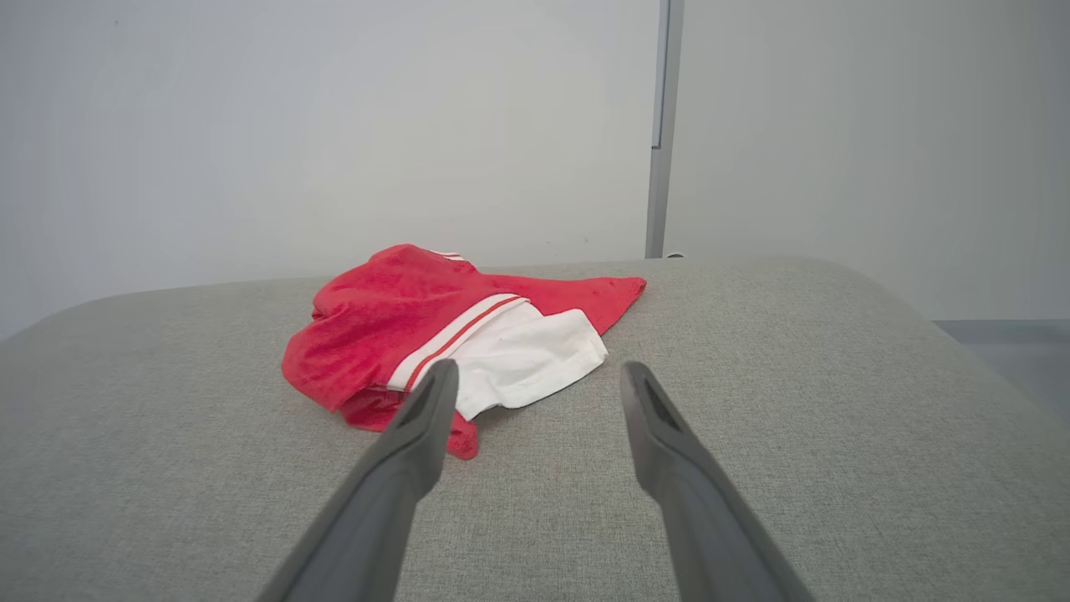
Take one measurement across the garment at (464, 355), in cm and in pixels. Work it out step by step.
Real size ≈ 19.3 cm
Endpoints: (299, 332), (587, 373)
Apparent size = sqrt((587 - 299)^2 + (373 - 332)^2) = 291 px
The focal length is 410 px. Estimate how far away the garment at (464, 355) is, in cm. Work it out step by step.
Distance = focal length * real size / apparent size = 410 * 19.3 / 291 = 27.2 cm
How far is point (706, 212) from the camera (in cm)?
72.2
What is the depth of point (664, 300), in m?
0.395
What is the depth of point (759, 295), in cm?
39.8
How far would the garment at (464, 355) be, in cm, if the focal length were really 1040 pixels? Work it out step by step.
Distance = focal length * real size / apparent size = 1040 * 19.3 / 291 = 69.0 cm
